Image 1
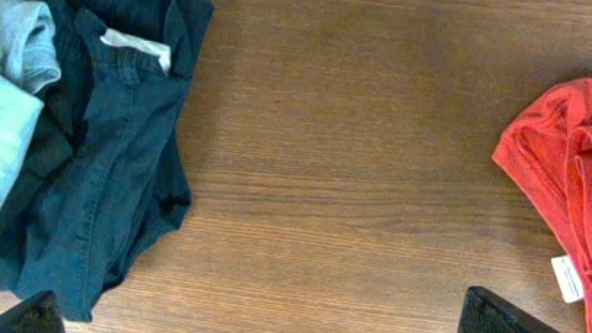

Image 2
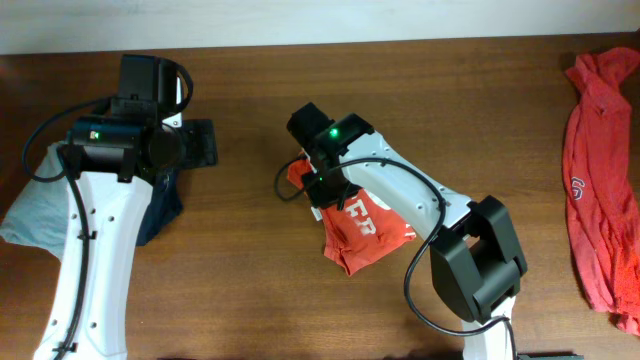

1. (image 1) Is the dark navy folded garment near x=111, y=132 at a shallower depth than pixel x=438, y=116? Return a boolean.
true
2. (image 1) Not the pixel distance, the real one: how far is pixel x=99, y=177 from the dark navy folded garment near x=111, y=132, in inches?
1.2 in
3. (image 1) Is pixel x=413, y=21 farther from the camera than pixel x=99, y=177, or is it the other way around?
pixel x=413, y=21
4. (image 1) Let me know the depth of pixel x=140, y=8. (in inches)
13.2 in
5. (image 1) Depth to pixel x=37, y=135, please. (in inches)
11.7 in
